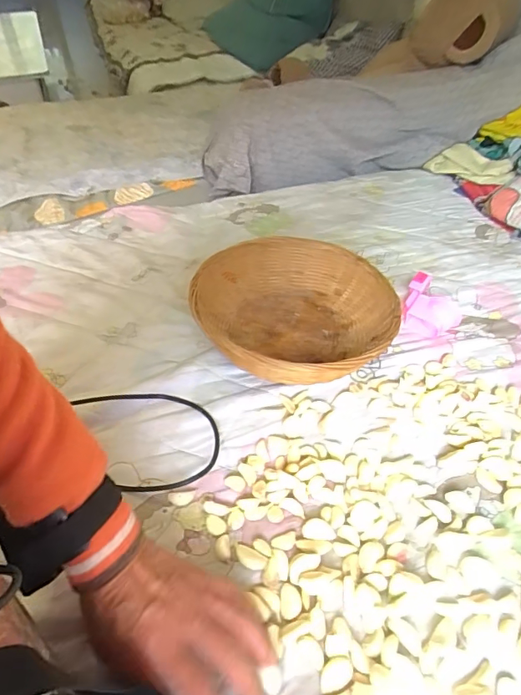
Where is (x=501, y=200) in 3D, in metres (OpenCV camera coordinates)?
(0.431, -0.262, 0.845)

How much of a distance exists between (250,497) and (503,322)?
1.391 ft

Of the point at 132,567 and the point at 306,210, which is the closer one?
the point at 132,567

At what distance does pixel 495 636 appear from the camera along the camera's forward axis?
14.37 inches

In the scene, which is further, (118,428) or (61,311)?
(61,311)

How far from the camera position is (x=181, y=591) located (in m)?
0.339

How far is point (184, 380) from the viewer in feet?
1.808

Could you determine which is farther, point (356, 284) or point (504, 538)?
point (356, 284)

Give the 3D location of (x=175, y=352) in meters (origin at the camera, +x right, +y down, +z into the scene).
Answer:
(-0.105, 0.007, 0.585)

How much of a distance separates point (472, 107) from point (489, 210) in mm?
349

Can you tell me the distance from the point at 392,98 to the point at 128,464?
896mm

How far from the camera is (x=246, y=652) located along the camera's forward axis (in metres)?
0.331

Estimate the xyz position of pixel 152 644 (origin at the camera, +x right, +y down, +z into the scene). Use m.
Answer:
(-0.072, 0.199, 0.316)

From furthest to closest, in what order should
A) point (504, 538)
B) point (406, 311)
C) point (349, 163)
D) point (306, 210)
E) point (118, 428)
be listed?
point (349, 163), point (306, 210), point (406, 311), point (118, 428), point (504, 538)

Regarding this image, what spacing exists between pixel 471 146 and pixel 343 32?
2.988 ft

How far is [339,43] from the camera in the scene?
62.35 inches

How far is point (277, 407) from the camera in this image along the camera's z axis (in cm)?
53.0

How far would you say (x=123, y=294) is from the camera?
685mm

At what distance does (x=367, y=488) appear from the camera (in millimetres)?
461

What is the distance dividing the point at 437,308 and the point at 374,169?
55.3cm

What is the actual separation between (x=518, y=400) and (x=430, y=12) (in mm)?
998

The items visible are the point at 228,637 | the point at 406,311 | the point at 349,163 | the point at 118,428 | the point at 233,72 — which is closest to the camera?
the point at 228,637

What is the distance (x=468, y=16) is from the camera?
1.047m
